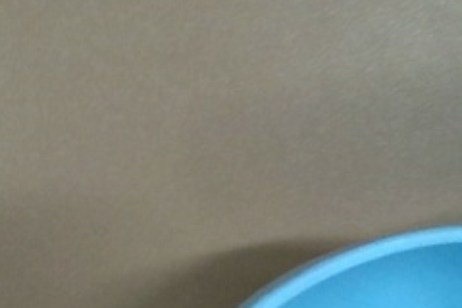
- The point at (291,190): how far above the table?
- About 0.0 inches
